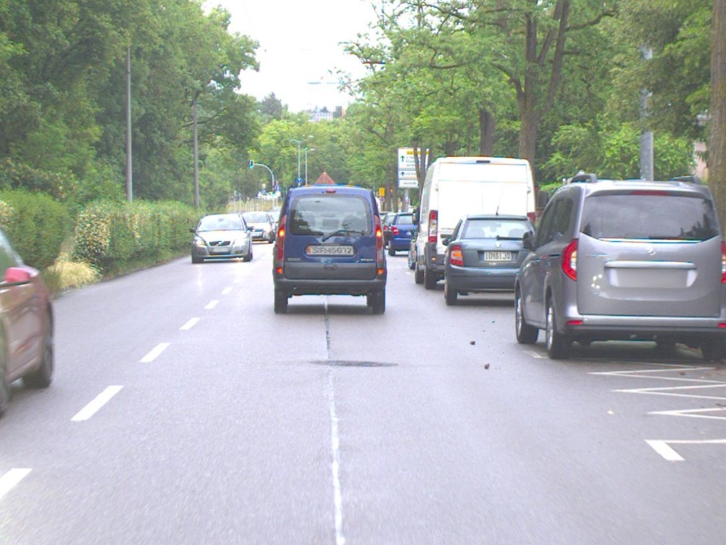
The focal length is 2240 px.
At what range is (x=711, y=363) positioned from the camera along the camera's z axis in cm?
2234

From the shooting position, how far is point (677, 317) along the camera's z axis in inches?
858

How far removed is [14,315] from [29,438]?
1904 millimetres

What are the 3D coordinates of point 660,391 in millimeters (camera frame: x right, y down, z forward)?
(2472, 977, 18626)

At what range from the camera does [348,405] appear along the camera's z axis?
56.1 ft

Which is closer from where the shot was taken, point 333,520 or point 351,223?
point 333,520

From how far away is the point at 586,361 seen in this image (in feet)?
73.0

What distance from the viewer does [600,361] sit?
22231mm

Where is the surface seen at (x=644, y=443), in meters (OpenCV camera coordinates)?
(1.82, 1.10, 14.55)

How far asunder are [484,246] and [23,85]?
46205mm

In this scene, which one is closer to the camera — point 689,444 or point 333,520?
point 333,520

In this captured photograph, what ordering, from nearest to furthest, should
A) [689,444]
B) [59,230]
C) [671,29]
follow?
[689,444] → [59,230] → [671,29]

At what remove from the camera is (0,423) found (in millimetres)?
15510

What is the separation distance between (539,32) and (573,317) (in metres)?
33.0

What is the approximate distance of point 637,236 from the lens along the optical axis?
863 inches

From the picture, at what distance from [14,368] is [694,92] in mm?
30949

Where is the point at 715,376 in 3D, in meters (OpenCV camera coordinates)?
(3.21, 0.94, 20.41)

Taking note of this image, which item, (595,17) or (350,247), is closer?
(350,247)

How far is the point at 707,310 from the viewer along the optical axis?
72.0ft

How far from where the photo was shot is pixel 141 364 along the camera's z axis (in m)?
21.3

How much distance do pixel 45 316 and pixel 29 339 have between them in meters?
1.09

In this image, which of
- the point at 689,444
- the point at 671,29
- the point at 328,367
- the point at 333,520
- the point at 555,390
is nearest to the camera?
the point at 333,520

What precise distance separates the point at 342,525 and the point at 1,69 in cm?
5482
